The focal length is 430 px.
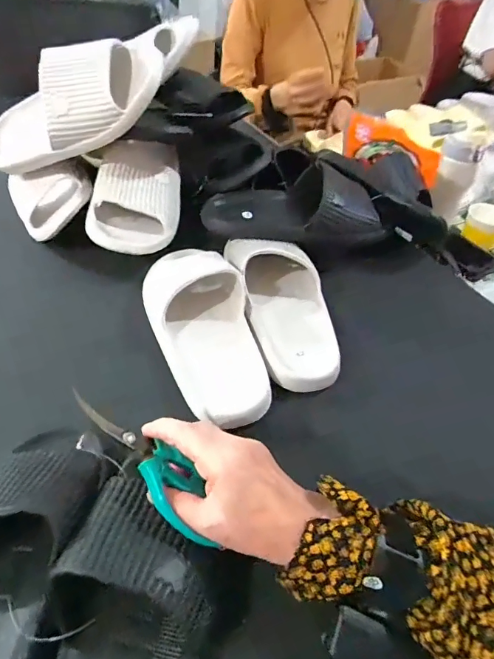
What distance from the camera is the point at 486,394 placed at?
599 mm

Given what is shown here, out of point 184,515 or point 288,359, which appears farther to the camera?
point 288,359

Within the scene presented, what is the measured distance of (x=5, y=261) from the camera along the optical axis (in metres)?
0.606

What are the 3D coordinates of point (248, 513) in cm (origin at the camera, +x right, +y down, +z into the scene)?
(0.1, 12.3, 28.7)

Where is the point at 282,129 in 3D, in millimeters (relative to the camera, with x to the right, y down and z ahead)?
(93, -529, 1169)

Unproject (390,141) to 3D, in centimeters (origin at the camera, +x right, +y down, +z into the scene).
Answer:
(22.3, -29.2, 68.9)

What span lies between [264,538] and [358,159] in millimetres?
663

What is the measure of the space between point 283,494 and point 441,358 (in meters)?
0.415

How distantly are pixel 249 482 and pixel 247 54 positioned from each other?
44.70 inches

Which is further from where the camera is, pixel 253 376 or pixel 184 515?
pixel 253 376

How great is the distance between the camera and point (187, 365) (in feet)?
1.565

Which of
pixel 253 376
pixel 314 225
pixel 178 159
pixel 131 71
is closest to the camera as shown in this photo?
pixel 253 376

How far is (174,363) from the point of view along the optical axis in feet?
1.564

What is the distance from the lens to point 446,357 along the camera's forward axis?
0.620 m

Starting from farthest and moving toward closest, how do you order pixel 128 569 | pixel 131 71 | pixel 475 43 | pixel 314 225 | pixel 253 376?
pixel 475 43
pixel 314 225
pixel 131 71
pixel 253 376
pixel 128 569

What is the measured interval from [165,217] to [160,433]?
352 mm

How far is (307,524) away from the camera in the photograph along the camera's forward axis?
0.291m

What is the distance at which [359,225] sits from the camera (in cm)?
61.4

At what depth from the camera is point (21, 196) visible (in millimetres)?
611

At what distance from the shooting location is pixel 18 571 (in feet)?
0.997

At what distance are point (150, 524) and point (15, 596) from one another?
0.103 m

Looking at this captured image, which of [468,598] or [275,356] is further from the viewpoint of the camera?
[275,356]

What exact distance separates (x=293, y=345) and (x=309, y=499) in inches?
7.44
